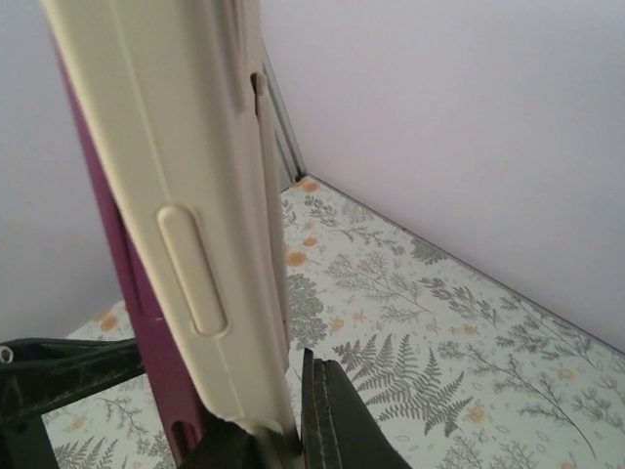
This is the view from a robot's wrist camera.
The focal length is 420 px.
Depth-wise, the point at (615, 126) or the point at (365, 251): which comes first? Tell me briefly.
The point at (615, 126) is closer.
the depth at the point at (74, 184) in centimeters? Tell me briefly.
60.6 cm.
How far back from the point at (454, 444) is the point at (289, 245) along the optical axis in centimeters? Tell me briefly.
Approximately 26.2 cm.
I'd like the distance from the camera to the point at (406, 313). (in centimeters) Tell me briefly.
Maybe 51.5 cm.
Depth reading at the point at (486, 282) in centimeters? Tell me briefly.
I'd estimate 51.7 cm.
